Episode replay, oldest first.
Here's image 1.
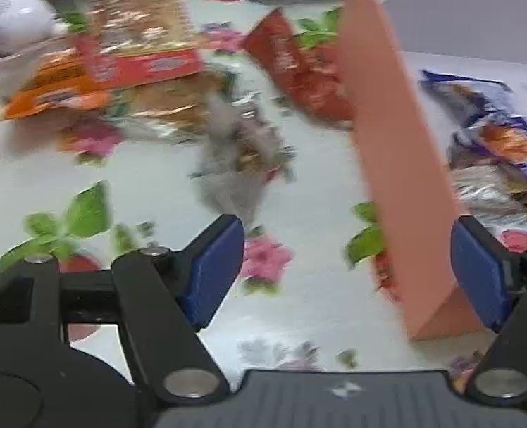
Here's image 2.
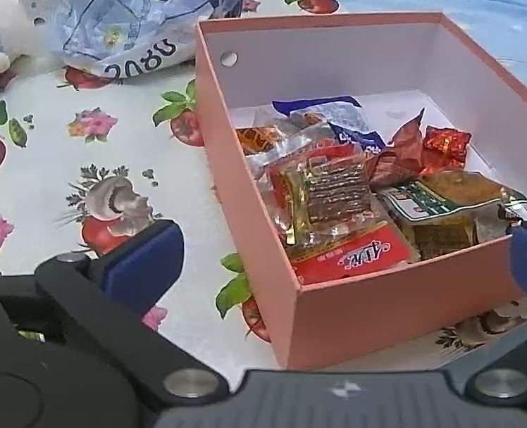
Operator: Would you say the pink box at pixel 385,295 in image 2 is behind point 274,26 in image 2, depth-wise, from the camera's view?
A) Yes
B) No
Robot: B) No
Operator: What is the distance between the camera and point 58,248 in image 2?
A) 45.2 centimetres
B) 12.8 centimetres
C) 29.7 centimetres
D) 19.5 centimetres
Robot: A) 45.2 centimetres
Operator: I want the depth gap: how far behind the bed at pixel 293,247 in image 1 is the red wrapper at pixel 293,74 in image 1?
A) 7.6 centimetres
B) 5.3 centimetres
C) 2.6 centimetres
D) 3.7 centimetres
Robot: A) 7.6 centimetres
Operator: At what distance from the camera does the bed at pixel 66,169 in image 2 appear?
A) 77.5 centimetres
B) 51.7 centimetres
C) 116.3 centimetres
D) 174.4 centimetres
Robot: B) 51.7 centimetres
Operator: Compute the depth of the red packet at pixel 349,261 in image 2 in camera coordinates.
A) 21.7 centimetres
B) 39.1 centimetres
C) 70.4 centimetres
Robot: B) 39.1 centimetres
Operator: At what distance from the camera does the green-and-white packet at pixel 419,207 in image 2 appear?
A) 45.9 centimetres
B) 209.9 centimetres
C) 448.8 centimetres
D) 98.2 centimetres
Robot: A) 45.9 centimetres
